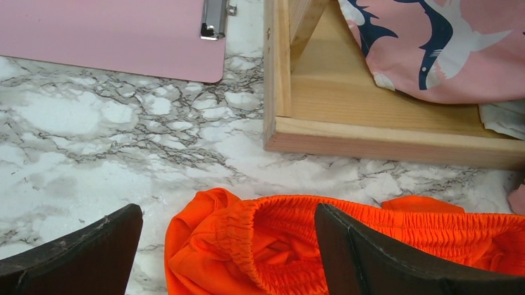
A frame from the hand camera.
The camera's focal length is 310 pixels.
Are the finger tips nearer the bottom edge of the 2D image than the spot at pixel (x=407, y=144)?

yes

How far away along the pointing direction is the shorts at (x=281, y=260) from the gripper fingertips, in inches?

1.3 inches

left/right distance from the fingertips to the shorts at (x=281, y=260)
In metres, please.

0.041 metres right

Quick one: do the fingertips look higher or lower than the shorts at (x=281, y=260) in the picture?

higher

